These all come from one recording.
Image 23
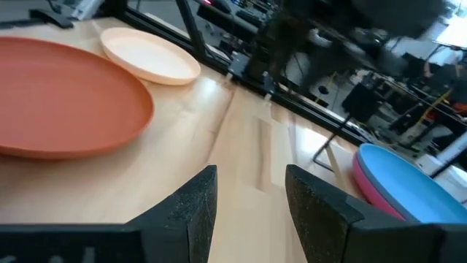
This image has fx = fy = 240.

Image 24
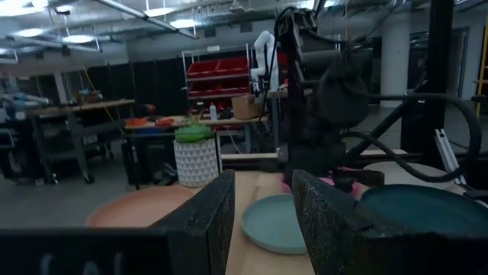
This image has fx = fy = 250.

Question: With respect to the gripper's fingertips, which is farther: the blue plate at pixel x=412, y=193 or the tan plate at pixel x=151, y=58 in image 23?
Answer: The tan plate

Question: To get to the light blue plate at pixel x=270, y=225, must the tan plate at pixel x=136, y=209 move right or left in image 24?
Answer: Right

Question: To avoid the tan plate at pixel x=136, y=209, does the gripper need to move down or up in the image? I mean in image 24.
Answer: Up

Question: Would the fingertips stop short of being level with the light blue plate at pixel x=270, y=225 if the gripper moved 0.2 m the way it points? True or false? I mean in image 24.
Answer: True

